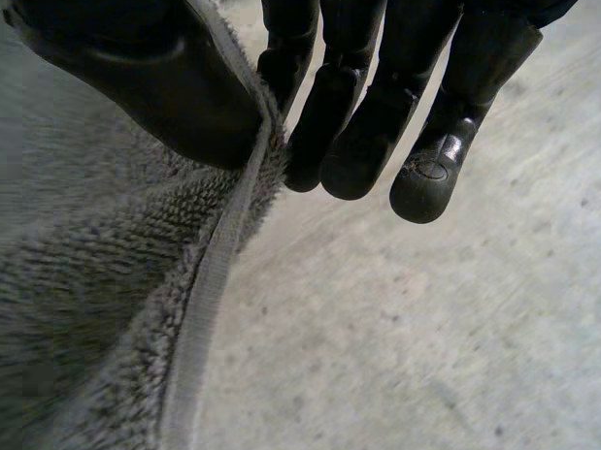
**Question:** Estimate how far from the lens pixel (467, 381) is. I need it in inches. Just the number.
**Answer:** 19.9

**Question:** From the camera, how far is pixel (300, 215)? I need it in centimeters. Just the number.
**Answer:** 61.2

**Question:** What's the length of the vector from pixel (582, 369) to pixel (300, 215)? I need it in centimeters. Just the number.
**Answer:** 44.3

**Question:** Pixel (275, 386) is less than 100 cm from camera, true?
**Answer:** yep

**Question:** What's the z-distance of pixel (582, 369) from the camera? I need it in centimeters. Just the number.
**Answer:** 51.1

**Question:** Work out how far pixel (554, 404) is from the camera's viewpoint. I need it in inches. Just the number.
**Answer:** 19.4

